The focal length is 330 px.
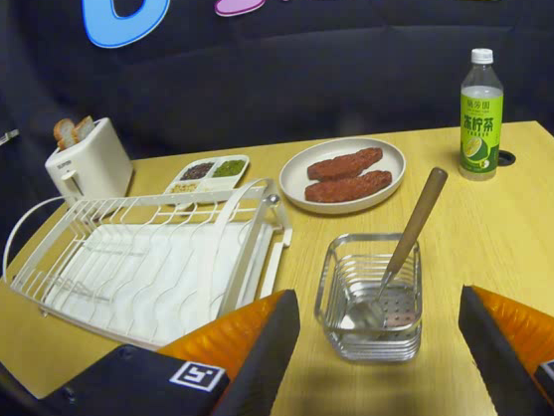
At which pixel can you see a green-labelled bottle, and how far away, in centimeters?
(480, 114), 34.4 centimeters

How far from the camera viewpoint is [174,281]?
398 millimetres

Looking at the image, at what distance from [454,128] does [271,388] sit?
0.62 meters

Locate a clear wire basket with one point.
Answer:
(366, 290)

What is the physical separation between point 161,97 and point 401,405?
2.745 feet

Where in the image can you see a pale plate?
(343, 176)

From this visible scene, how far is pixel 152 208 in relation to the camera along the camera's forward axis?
0.59 metres

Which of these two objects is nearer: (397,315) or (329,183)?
(397,315)

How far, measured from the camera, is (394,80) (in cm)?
63.2

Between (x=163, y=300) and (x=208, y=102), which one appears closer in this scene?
(x=163, y=300)

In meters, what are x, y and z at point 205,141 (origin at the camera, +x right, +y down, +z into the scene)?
(-0.193, -0.186, 0.820)

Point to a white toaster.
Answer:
[89, 164]

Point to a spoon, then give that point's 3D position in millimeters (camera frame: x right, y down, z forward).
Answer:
[404, 247], at (96, 37, 237)

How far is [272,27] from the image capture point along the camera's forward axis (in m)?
0.60

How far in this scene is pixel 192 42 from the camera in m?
0.65

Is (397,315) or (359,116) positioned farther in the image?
(359,116)

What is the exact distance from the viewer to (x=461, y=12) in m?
0.49

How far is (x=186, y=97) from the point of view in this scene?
746 mm

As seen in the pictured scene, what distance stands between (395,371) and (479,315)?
178mm

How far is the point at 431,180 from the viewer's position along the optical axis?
21.6cm

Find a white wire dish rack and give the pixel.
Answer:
[152,262]

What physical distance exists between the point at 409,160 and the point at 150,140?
2.258ft

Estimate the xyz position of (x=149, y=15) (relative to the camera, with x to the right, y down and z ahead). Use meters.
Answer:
(-0.358, -0.493, 0.618)
